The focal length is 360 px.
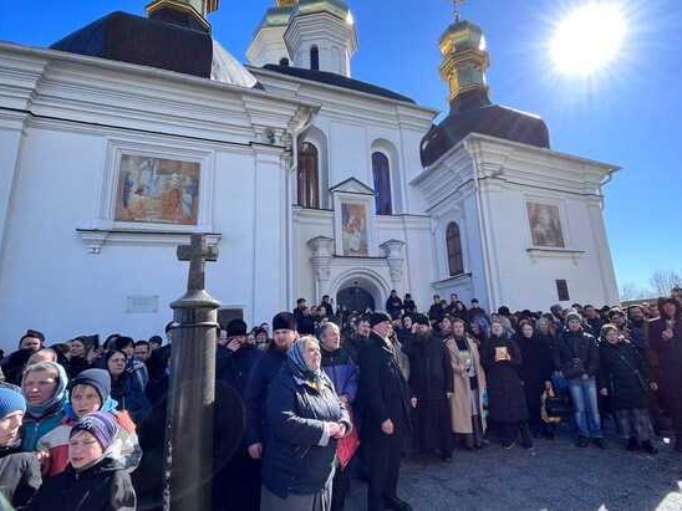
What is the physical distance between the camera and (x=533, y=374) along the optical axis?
5.29 m

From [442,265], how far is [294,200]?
5.85 metres

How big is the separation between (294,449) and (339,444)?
735 mm

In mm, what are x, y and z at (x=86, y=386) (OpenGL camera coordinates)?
(-1454, -755, -2210)

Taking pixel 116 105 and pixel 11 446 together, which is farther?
pixel 116 105

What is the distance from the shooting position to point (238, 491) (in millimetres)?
2846

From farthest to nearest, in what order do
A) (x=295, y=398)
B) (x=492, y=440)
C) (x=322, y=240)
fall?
(x=322, y=240) → (x=492, y=440) → (x=295, y=398)

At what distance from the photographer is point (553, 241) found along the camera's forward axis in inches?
483

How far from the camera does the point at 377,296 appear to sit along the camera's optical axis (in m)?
12.7

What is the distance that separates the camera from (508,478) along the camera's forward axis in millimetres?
3710

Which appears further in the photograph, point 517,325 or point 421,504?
point 517,325

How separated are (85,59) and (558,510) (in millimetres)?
11599

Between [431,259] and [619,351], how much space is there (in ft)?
29.5

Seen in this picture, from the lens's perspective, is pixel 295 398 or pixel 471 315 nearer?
pixel 295 398

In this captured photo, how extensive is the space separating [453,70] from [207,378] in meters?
19.9

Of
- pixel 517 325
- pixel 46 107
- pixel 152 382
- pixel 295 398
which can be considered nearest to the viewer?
pixel 295 398

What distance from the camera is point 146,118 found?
9.12 metres

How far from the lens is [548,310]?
11300 millimetres

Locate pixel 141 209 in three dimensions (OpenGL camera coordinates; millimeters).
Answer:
(-4492, 1046, -8607)

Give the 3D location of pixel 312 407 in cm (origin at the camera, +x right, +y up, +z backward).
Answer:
(-18, -102, -244)

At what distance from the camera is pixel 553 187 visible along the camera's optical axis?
13.0 meters

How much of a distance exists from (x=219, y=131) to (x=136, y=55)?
2.78 meters

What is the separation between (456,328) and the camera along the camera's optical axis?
16.2 ft
